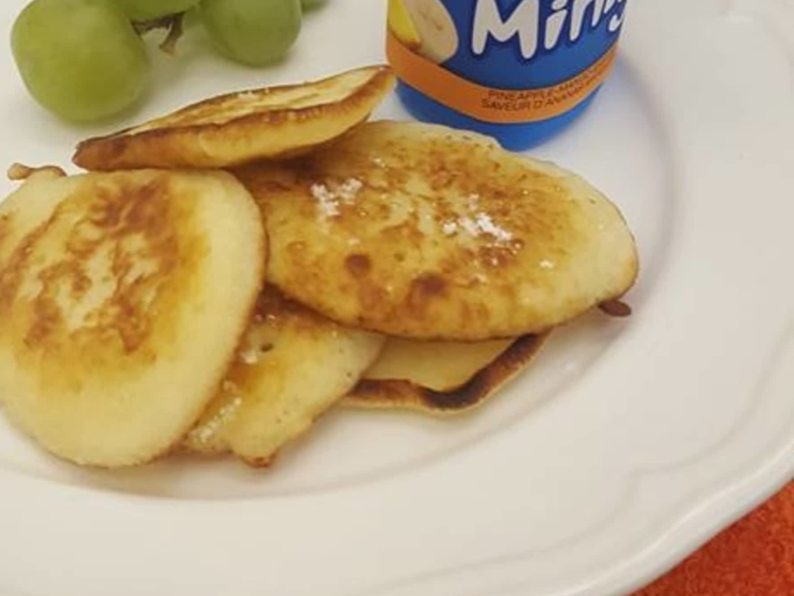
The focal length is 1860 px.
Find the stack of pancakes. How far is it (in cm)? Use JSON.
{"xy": [274, 274], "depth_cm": 34.8}
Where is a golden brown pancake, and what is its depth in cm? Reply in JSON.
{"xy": [438, 236], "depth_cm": 35.4}
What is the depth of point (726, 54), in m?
0.41
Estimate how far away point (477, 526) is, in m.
0.33
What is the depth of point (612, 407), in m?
0.35
